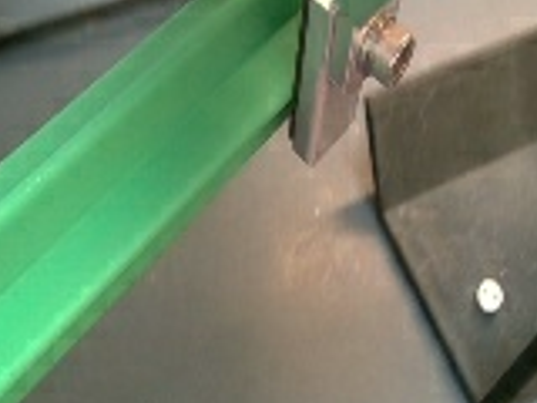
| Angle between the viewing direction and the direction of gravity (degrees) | 35 |
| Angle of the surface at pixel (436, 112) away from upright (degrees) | 40 |
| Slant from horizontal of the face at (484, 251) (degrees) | 0 |
